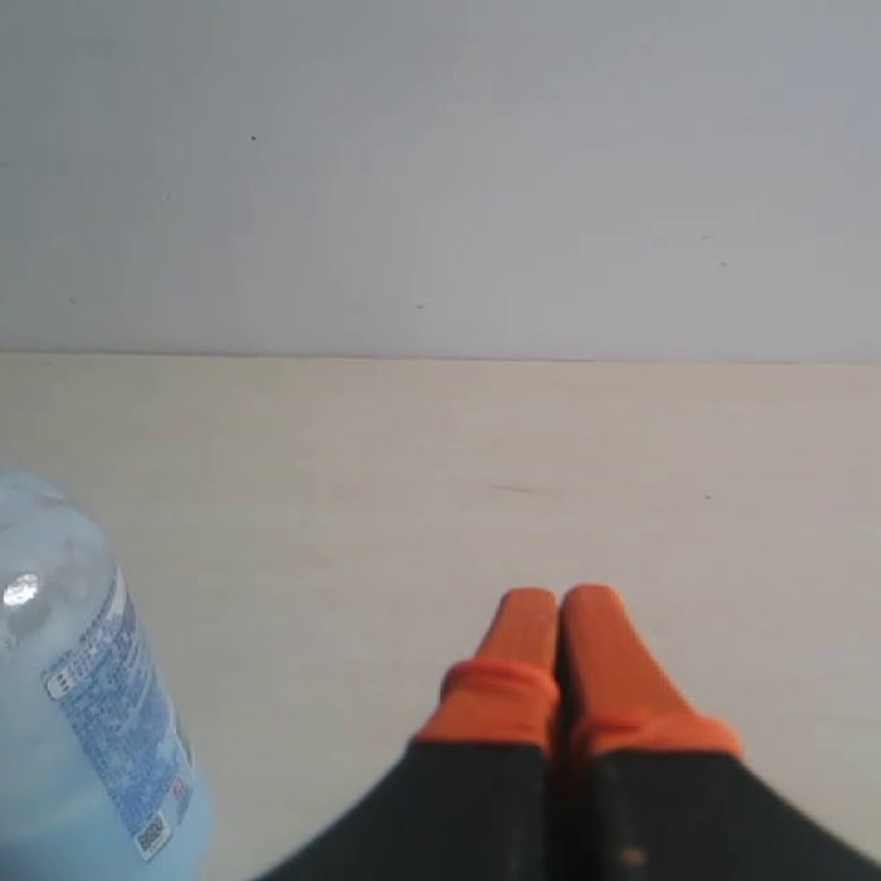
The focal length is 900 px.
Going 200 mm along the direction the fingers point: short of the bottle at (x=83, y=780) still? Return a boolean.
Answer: false
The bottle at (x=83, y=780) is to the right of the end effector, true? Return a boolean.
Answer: false
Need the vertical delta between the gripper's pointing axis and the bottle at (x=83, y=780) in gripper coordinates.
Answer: down by 144 mm
